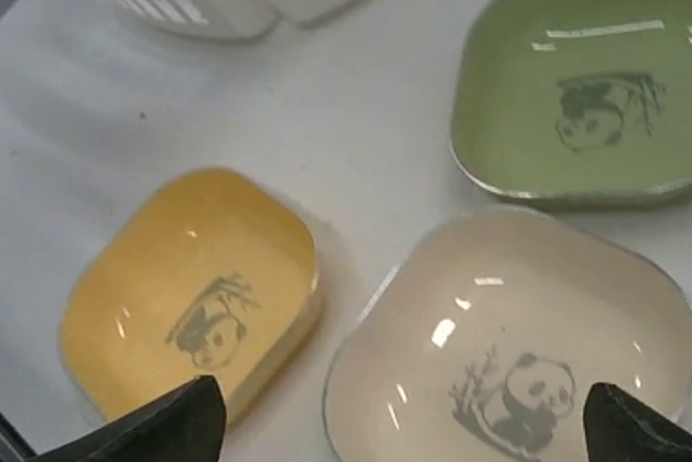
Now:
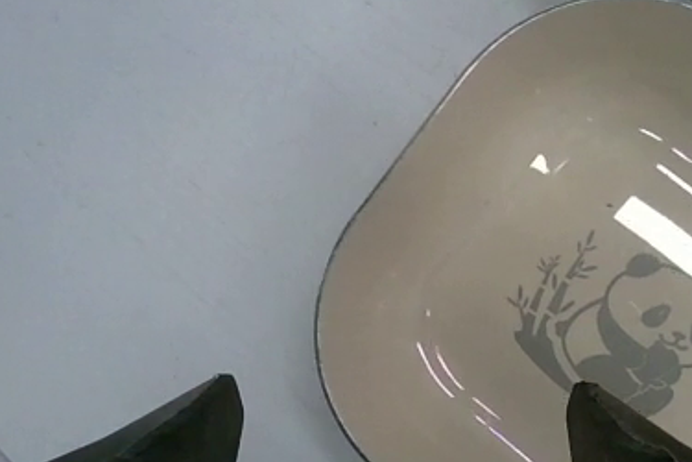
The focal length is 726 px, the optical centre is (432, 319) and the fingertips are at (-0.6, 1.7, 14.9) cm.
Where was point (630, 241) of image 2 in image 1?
[517, 347]
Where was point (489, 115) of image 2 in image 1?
[425, 283]
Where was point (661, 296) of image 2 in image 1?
[539, 377]
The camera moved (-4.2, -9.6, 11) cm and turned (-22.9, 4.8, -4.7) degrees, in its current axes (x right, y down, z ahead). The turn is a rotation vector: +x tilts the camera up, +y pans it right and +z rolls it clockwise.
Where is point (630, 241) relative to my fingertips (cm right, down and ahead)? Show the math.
In image 1: (517, 347)
Lens distortion: small
Corrected for the turn = (517, 347) rotated by (22.9, -4.8, 4.7) degrees = (468, 51)
Parallax in y = 51 - 241 = -190 px
Pixels from centre = 51 - 319 = -268 px
Depth = (focal length * move down - pixels from centre * move ahead) / parallax = (726 * (-9.6) - (-268) * 11) / (-190) = (-6969.6 - (-2948)) / (-190) = -4021.6 / (-190) = 21.2 cm
Right of the camera = (x - centre x) * depth / focal length = (630 - 432) * 21.2 / 726 = 5.8 cm
Down from the camera = (y - centre y) * depth / focal length = (241 - 319) * 21.2 / 726 = -2.3 cm
From the fingertips = (right, down, depth) - fingertips = (5.8, -2.3, 21.2) - (-0.6, 1.7, 14.9) = (6.4, -4.0, 6.3) cm
Between the fingers? no
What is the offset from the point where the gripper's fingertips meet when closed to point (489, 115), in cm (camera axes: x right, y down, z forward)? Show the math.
In image 1: (425, 283)
Lens distortion: small
Corrected for the turn = (425, 283) rotated by (22.9, -4.8, 4.7) degrees = (375, -35)
Parallax in y = -35 - 115 = -150 px
Pixels from centre = -35 - 319 = -354 px
Depth = (focal length * move down - pixels from centre * move ahead) / parallax = (726 * (-9.6) - (-354) * 11) / (-150) = (-6969.6 - (-3894)) / (-150) = -3075.6 / (-150) = 20.5 cm
Right of the camera = (x - centre x) * depth / focal length = (489 - 432) * 20.5 / 726 = 1.6 cm
Down from the camera = (y - centre y) * depth / focal length = (115 - 319) * 20.5 / 726 = -5.8 cm
From the fingertips = (right, down, depth) - fingertips = (1.6, -5.8, 20.5) - (-0.6, 1.7, 14.9) = (2.2, -7.5, 5.6) cm
Between the fingers? no
